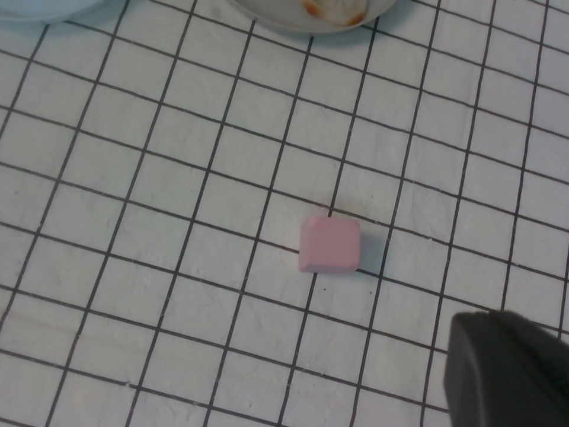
Prompt: What depth does the camera see the spot at pixel (247, 285) at?
1. 15 inches
2. 28 inches
Response: 1.

Prompt: From the camera, how far is the spot at pixel (558, 286)?
1. 26 inches
2. 16 inches
Response: 2.

Prompt: Measure the spot at pixel (357, 407) to the spot at pixel (208, 276), straight line.
1. 5 inches
2. 1 inch
3. 3 inches
Response: 1.

Prompt: I'd like the distance from the camera to the spot at pixel (208, 276).
1. 27 inches
2. 15 inches
Response: 2.

Prompt: Find the distance between the spot at pixel (312, 185) and the spot at pixel (247, 285).
1. 6 inches
2. 9 inches
3. 4 inches
Response: 3.

Prompt: camera to the spot at pixel (357, 407) distance pls
1. 42 inches
2. 25 inches
3. 15 inches
4. 9 inches
Response: 3.

Prompt: How far is the spot at pixel (558, 286) to the spot at pixel (165, 232)?
1. 17 inches
2. 12 inches
Response: 2.

Prompt: At what distance from the camera does the spot at pixel (312, 185) appear?
1. 8 inches
2. 5 inches
3. 11 inches
4. 16 inches
Response: 4.

